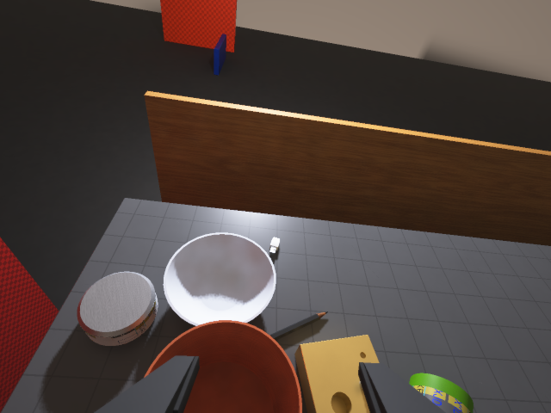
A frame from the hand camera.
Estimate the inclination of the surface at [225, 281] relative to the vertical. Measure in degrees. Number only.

90

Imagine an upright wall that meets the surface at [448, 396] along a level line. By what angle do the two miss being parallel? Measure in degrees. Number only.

80

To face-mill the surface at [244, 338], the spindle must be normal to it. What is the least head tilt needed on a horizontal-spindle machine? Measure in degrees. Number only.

3

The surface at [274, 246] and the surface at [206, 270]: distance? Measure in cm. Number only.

11.5

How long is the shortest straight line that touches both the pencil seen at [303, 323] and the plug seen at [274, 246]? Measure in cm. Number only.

11.3

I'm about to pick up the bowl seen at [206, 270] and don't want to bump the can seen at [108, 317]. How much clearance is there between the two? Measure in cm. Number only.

1.6

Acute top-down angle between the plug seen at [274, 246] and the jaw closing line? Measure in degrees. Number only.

78

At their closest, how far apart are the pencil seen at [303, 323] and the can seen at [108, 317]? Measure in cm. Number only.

13.0

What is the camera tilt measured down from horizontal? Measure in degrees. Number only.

43

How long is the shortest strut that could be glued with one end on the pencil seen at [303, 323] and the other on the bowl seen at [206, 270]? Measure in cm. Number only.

2.9

